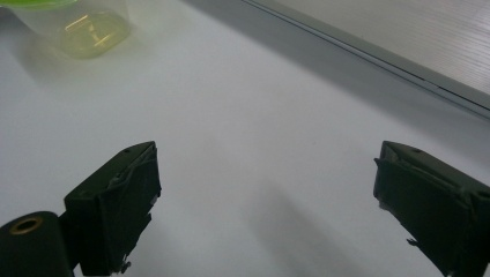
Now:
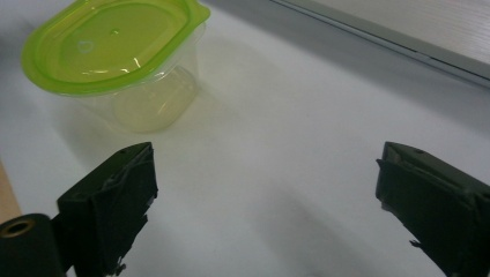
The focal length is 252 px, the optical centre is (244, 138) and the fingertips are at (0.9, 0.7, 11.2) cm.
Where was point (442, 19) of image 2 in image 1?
[449, 47]
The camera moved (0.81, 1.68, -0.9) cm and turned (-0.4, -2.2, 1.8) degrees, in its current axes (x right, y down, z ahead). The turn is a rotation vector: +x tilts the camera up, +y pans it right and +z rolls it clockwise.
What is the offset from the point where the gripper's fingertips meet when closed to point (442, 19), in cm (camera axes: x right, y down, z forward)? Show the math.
In image 1: (449, 47)
Lens distortion: small
With the camera's turn undone = (449, 47) rotated by (0.4, 2.2, -1.8) degrees = (463, 35)
Shift in x = 463 - 442 = 21 px
Pixels from centre = 463 - 244 = 219 px
Depth = (focal length × move right - pixels from centre × move ahead) / shift = (252 × 0.81 - 219 × (-0.9)) / 21 = (204.12 - (-197.1)) / 21 = 401.22 / 21 = 19.1 cm
Right of the camera = (x - centre x) × depth / focal length = (442 - 244) × 19.1 / 252 = 15.0 cm
Down from the camera = (y - centre y) × depth / focal length = (19 - 138) × 19.1 / 252 = -9.0 cm
Offset = (right, down, depth) - fingertips = (15.0, -9.0, 19.1) - (0.9, 0.7, 11.2) = (14.1, -9.7, 7.9) cm
Would closing now pinch that exact spot? no
